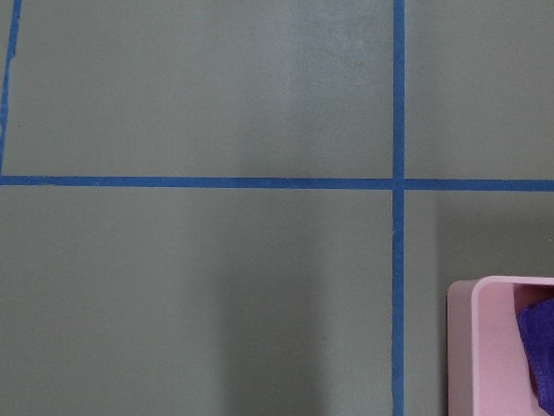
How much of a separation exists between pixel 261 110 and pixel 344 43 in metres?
0.10

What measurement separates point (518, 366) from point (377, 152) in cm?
21.5

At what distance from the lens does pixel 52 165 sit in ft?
1.45

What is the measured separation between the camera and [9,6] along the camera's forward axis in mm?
467

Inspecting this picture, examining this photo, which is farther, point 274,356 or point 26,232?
point 26,232

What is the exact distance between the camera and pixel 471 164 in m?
0.38

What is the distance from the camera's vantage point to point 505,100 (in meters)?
0.38

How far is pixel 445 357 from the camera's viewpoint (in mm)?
370

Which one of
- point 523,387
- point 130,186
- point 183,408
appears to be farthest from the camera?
point 130,186

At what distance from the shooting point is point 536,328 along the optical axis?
1.154 ft

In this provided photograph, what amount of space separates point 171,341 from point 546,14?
0.46 meters

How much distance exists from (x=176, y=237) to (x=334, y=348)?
0.18 m

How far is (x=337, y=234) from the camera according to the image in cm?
39.3

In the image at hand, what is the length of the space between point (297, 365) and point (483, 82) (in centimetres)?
30.4

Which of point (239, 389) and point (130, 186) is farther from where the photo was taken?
point (130, 186)

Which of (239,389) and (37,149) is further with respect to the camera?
(37,149)

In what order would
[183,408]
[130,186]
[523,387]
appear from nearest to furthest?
[523,387], [183,408], [130,186]

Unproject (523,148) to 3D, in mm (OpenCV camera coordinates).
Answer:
(217, -53, 377)

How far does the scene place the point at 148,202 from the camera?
422mm

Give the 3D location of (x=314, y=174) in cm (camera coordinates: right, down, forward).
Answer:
(3.5, -3.1, 40.2)

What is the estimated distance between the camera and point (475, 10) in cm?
39.4

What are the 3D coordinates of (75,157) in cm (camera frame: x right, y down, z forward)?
(-20.4, -5.1, 43.8)

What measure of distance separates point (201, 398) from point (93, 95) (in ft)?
1.03
